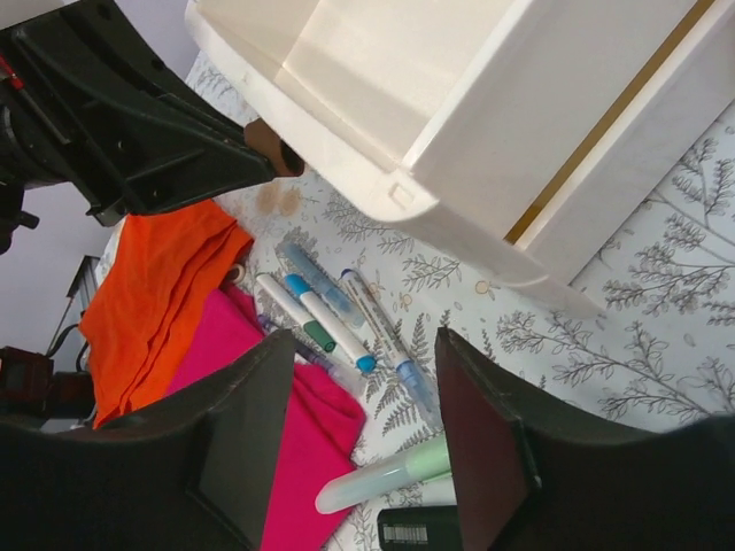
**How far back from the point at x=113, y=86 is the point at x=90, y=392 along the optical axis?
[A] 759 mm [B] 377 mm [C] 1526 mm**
[B] 377 mm

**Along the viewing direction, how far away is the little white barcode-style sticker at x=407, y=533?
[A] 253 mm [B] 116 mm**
[A] 253 mm

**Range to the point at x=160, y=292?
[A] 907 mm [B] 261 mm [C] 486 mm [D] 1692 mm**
[C] 486 mm

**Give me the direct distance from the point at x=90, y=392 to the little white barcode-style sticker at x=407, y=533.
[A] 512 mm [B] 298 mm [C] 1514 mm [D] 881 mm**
[A] 512 mm

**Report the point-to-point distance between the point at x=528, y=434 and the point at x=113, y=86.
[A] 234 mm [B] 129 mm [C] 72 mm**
[A] 234 mm

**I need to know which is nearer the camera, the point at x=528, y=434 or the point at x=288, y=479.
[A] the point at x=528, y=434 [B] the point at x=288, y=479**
[A] the point at x=528, y=434

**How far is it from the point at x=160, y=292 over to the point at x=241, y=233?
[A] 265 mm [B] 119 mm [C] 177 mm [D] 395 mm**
[B] 119 mm

